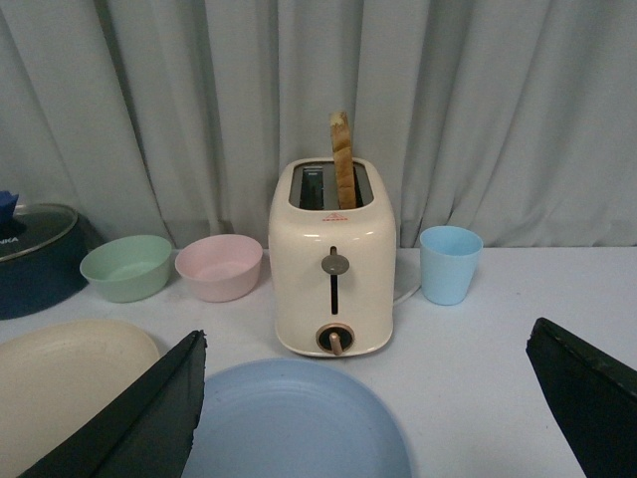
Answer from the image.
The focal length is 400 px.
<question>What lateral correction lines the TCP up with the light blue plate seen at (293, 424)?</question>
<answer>3.2 centimeters to the left</answer>
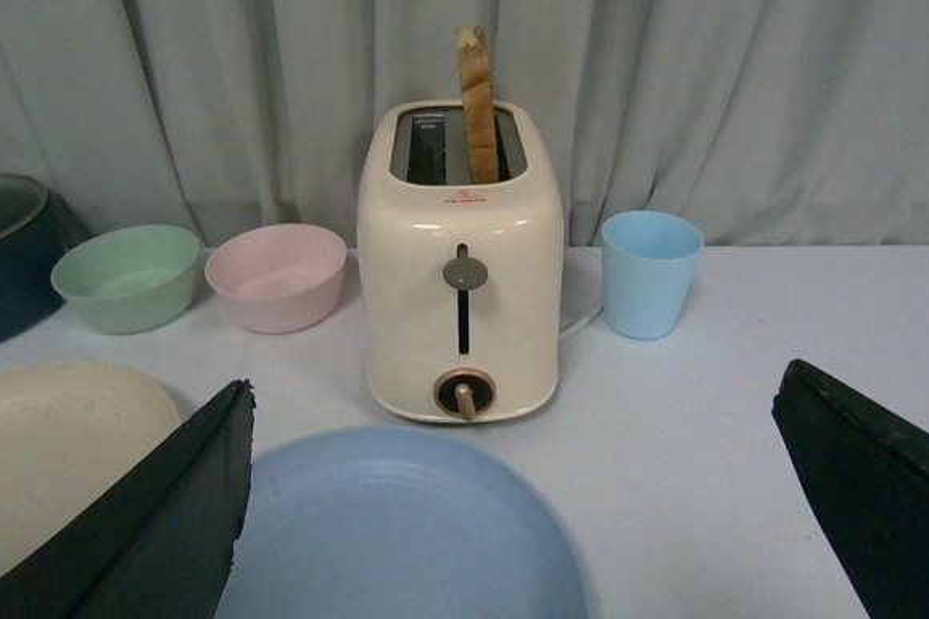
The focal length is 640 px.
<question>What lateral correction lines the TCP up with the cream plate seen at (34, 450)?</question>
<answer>27.2 centimeters to the left</answer>
